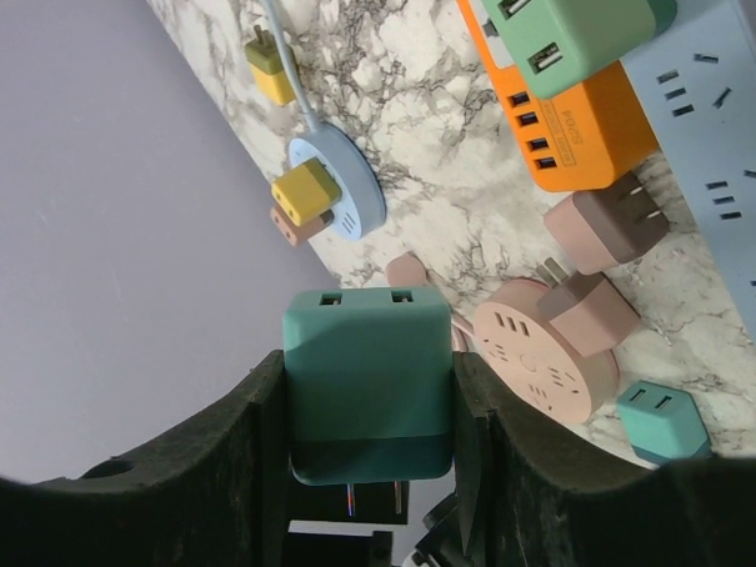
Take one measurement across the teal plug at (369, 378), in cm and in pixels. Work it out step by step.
Actual size ≈ 4.7 cm
Opposite edges: (364, 289), (375, 481)
Size in pixels = √((375 − 364)² + (481 − 289)²) = 192 px
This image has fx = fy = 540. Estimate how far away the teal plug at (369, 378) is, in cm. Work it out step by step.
Distance from the camera = focal length × actual size ÷ size in pixels = 540 × 4.7 ÷ 192 = 13.2 cm
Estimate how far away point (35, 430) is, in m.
0.66
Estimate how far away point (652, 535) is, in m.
0.04
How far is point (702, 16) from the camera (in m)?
0.16
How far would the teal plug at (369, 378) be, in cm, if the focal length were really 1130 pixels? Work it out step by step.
Distance from the camera = focal length × actual size ÷ size in pixels = 1130 × 4.7 ÷ 192 = 27.7 cm
